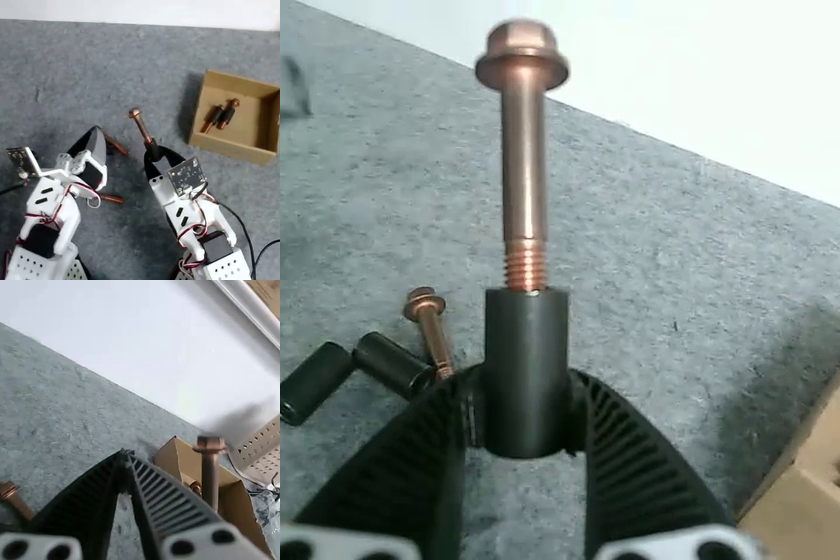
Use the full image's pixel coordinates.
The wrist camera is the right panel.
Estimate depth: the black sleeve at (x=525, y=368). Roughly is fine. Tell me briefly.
Looks like 0.11 metres.
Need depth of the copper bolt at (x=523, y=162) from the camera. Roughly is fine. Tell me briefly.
Roughly 0.12 metres.
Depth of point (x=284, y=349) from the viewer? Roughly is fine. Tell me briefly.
Depth: 0.24 metres.
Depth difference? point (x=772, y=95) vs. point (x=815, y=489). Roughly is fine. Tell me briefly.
Estimated 0.23 metres.
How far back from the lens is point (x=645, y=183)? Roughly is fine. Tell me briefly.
It's 0.40 metres away.
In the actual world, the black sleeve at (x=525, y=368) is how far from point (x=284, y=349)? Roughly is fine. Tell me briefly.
About 0.17 metres apart.
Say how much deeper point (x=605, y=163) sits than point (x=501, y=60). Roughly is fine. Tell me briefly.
0.29 metres farther.
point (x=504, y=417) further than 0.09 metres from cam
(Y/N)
Y
